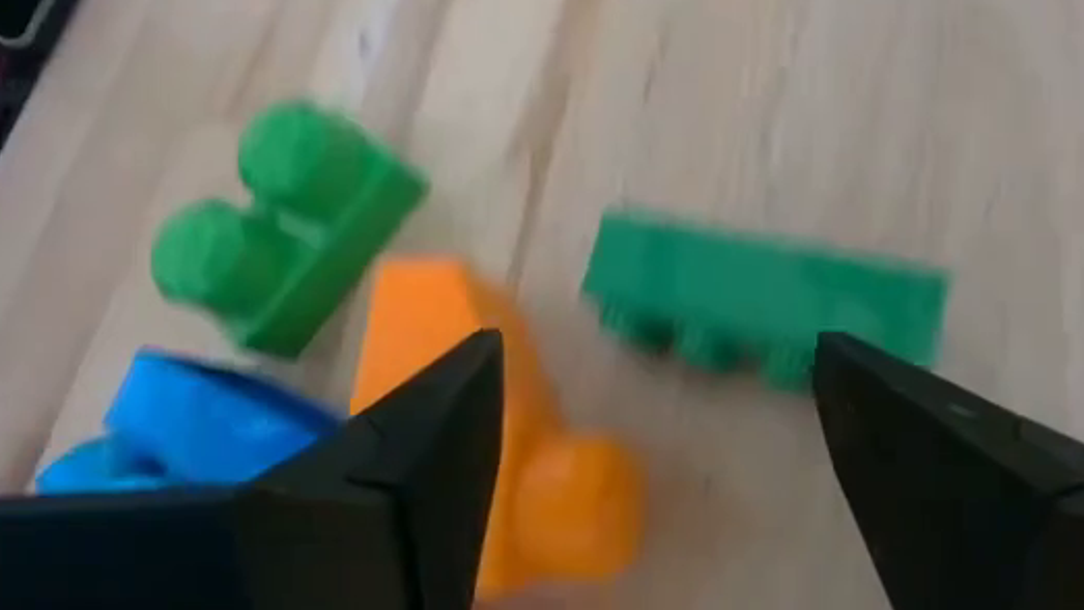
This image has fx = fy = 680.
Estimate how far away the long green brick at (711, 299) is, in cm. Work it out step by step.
Physical size ≈ 6.6 cm
Endpoints: (584, 275), (938, 342)
Apparent size = sqrt((938 - 584)^2 + (342 - 275)^2) = 360 px
Depth = focal length * physical size / apparent size = 680 * 6.6 / 360 = 12.5 cm
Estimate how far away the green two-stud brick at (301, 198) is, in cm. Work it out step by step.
Physical size ≈ 5.7 cm
Endpoints: (213, 314), (355, 128)
Apparent size = sqrt((355 - 213)^2 + (314 - 128)^2) = 234 px
Depth = focal length * physical size / apparent size = 680 * 5.7 / 234 = 16.6 cm
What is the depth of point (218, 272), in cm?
15.7
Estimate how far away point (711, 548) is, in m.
0.134
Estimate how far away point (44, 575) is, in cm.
3.6
